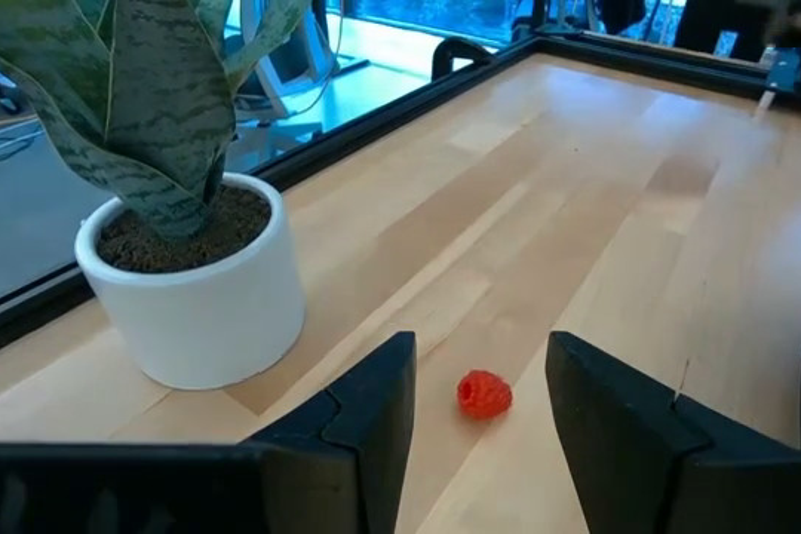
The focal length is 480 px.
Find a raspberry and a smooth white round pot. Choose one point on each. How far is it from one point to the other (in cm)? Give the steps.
Raspberry: at (482, 395), depth ≈ 22.9 cm
Smooth white round pot: at (206, 319), depth ≈ 21.4 cm
Gap in the image plane ≈ 13.0 cm
Depth gap = 22.9 - 21.4 = 1.5 cm
Distance = √(gap in the image plane² + depth gap²) = √(13.0² + 1.5²) = 13.1 cm
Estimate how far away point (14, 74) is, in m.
0.146
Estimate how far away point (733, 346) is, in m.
0.276
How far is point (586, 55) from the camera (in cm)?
67.1
